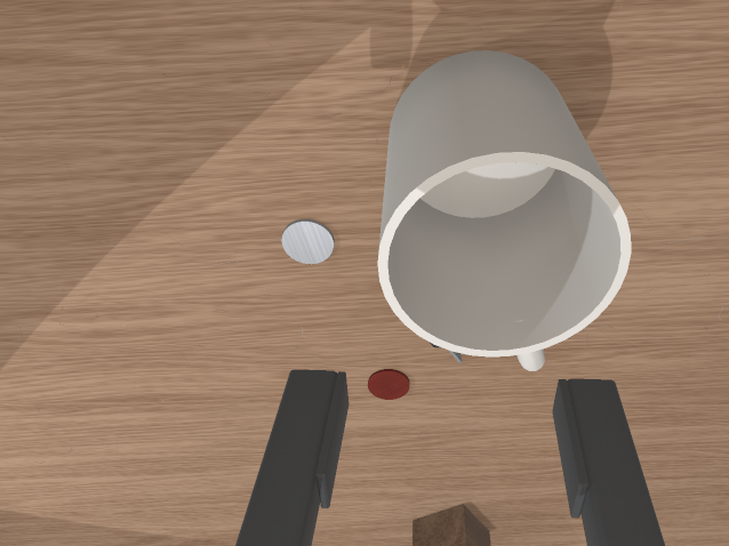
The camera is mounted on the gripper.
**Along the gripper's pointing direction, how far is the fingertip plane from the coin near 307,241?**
13 centimetres

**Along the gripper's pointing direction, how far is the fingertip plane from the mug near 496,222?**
13 centimetres

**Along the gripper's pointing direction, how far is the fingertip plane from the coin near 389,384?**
14 centimetres

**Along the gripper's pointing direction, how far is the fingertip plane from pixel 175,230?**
13 centimetres

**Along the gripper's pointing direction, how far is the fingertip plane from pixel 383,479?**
14 centimetres

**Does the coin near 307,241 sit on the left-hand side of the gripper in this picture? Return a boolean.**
true

